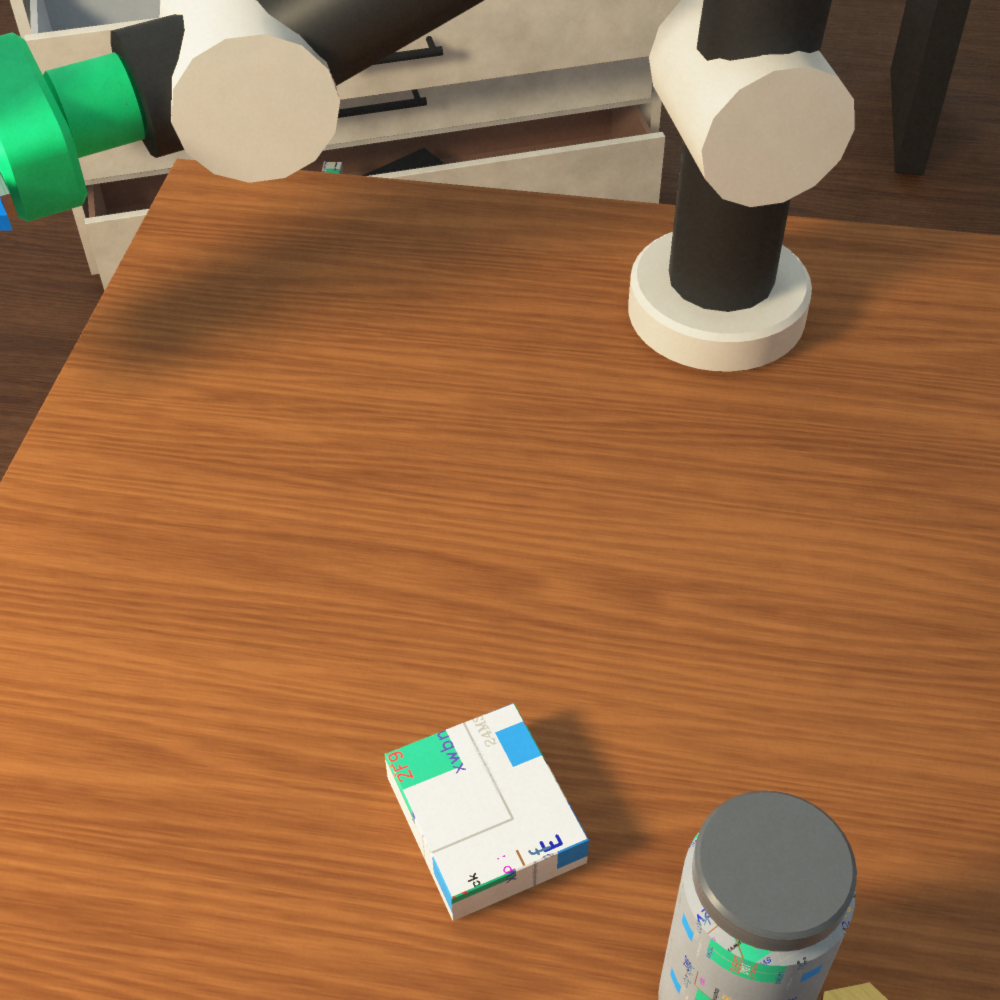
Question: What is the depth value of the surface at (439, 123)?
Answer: ~189.2cm

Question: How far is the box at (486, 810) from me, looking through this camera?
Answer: ~69.4cm

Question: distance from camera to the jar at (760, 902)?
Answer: ~52.8cm

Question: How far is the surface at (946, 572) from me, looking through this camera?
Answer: ~82.7cm

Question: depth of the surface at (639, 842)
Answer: ~71.1cm

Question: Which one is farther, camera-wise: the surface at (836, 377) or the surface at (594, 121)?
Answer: the surface at (594, 121)

